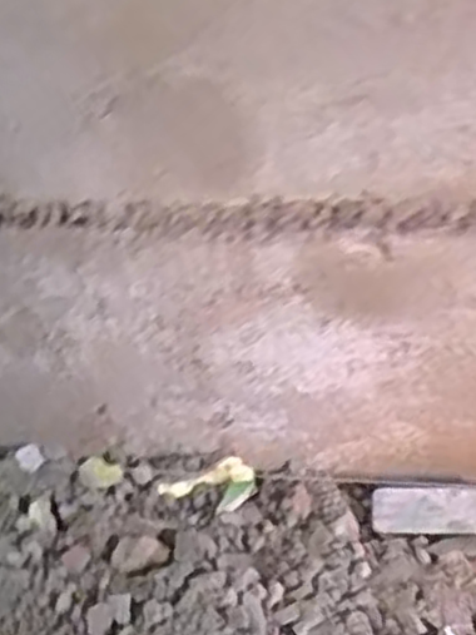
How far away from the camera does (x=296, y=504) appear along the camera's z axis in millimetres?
1504

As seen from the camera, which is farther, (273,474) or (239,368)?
(273,474)

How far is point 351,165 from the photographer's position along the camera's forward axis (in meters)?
1.089

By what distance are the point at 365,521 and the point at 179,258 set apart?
56.2cm

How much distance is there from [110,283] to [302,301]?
0.871ft

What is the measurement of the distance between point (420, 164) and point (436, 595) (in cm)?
65.0

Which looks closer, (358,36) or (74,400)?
(358,36)

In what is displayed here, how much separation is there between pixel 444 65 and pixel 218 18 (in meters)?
0.242

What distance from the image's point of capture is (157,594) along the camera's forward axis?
1375mm

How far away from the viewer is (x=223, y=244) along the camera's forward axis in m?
1.210

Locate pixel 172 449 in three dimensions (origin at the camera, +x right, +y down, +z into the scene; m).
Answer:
(-0.111, 0.224, 1.549)

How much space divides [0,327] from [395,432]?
0.628 m

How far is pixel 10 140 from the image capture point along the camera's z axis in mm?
1132

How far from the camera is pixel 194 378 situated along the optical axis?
4.612 ft

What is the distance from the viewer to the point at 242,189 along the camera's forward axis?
1143 millimetres

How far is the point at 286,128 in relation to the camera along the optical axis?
1.047 m

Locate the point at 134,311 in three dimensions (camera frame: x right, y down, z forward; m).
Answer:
(-0.147, -0.008, 1.314)

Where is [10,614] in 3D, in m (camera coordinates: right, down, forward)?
(-0.350, 0.457, 1.389)

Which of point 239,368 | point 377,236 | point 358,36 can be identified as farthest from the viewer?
point 239,368

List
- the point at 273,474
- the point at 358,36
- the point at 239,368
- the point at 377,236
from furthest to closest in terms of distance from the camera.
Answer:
the point at 273,474
the point at 239,368
the point at 377,236
the point at 358,36

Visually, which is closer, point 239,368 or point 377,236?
point 377,236

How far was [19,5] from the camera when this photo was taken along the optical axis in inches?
39.41

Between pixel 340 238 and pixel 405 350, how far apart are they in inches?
8.70
